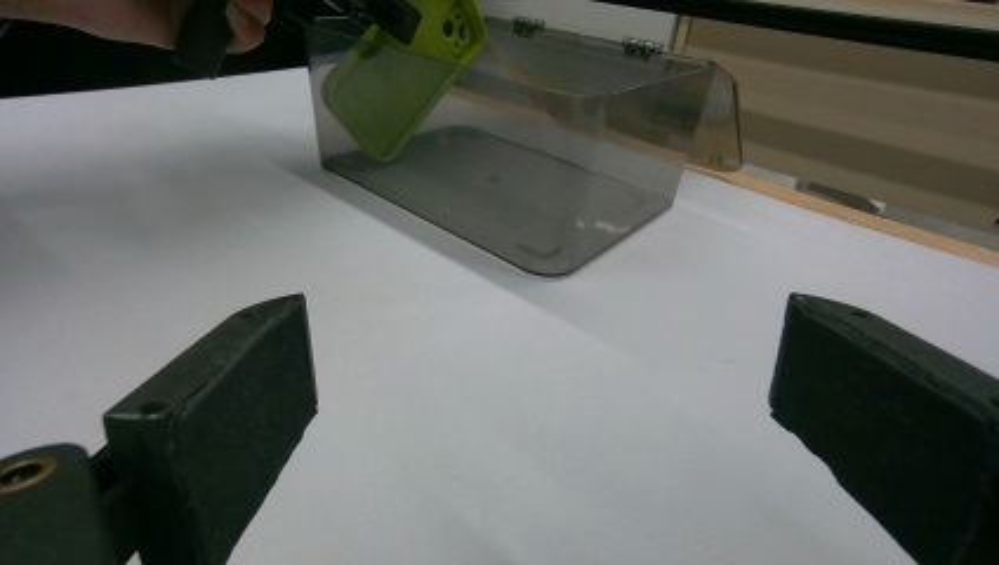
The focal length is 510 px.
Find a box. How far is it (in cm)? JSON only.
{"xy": [536, 161], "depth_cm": 24.6}
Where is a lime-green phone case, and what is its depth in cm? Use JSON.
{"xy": [387, 85], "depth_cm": 29.5}
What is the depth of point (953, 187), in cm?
115.2
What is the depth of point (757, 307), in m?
0.27
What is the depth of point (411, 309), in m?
0.25
